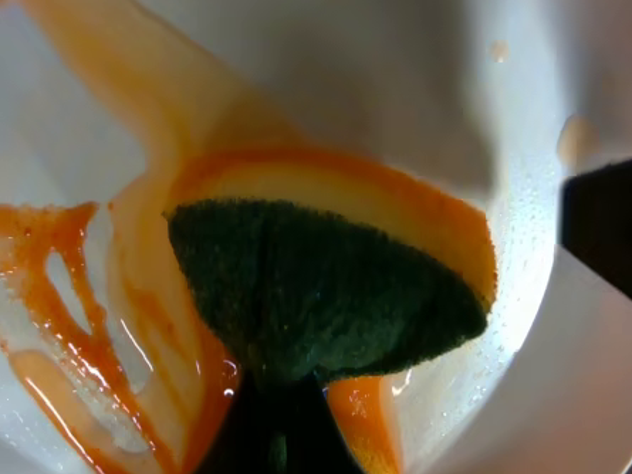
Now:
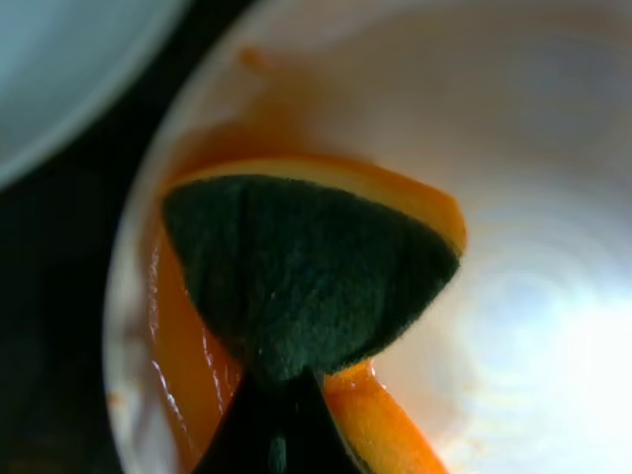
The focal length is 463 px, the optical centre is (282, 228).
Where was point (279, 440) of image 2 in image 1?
on the gripper
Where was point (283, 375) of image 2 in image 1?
on the gripper
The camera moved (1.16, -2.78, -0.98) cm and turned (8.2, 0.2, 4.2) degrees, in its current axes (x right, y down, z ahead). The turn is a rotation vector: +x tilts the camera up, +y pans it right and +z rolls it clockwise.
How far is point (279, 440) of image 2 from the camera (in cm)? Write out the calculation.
Match in image 1: it moves with the camera, so can't triangulate
Estimated depth ≈ 6.7 cm
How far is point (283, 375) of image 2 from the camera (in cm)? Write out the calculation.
Match in image 1: it moves with the camera, so can't triangulate
Estimated depth ≈ 8.6 cm
